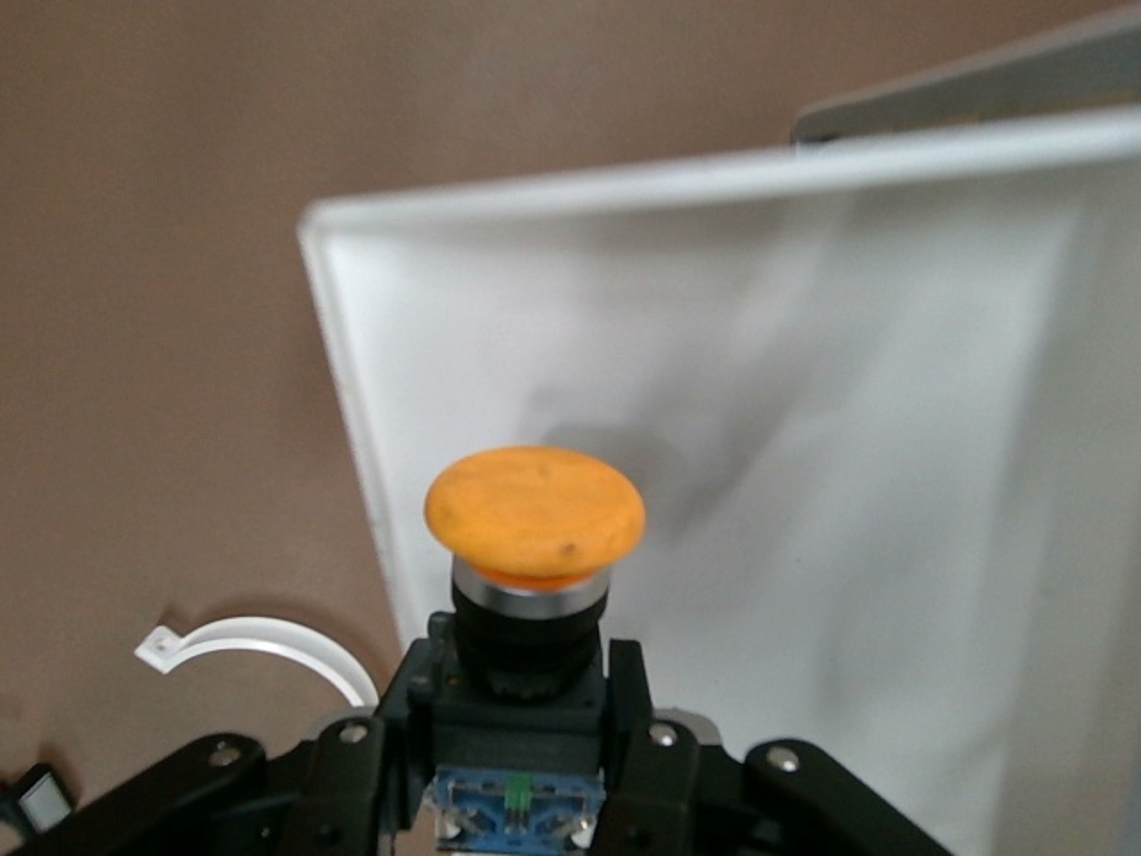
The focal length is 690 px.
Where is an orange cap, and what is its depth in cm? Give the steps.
Pixel: (537, 516)
Edge pixels: (426, 517), (644, 517)
Apparent size = 644 - 426 = 218 px
Real size ~ 3.8 cm
Depth = focal length * real size / apparent size = 690 * 3.8 / 218 = 12.0 cm
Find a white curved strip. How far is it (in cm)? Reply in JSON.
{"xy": [298, 642], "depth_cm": 46.6}
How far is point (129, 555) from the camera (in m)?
0.452
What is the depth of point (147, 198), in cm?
36.7
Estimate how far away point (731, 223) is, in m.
0.163
